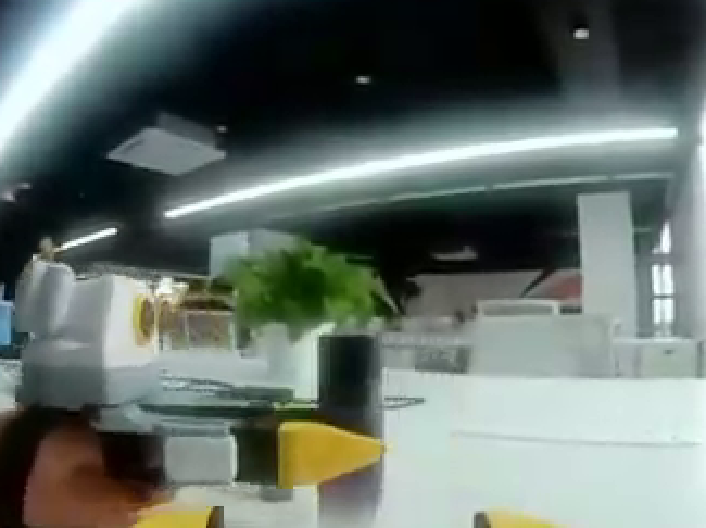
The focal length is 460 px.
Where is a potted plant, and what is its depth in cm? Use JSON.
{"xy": [298, 290], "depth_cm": 92.9}
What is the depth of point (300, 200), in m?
4.639
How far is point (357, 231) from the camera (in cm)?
504.1
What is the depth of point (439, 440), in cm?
50.0
